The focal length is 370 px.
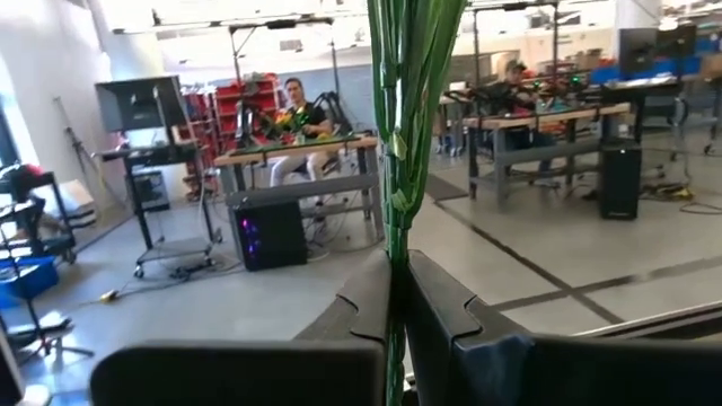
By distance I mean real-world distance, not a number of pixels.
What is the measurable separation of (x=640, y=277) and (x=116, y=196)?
542.7cm

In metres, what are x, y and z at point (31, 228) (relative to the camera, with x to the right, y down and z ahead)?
(-2.756, 0.183, 3.001)

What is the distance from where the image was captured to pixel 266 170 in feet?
10.122

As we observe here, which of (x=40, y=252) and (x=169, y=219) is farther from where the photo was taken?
(x=169, y=219)

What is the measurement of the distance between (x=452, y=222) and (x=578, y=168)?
4.644ft

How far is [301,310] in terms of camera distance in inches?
87.16

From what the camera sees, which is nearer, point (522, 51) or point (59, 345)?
point (59, 345)

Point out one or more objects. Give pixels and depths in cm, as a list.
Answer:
- seated person [318,115]: 322.8 cm

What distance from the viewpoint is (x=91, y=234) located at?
4008mm

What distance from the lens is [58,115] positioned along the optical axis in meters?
4.074

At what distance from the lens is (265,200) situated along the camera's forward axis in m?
2.762

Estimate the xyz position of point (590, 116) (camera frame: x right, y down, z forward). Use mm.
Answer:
(2056, -811, 3283)

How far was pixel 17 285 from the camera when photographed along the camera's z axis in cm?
262.3

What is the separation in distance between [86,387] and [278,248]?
4.553 feet

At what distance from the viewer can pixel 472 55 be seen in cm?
417.3

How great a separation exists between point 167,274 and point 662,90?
4.781 metres

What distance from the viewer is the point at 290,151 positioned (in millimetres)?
2700

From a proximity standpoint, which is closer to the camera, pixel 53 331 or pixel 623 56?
pixel 53 331
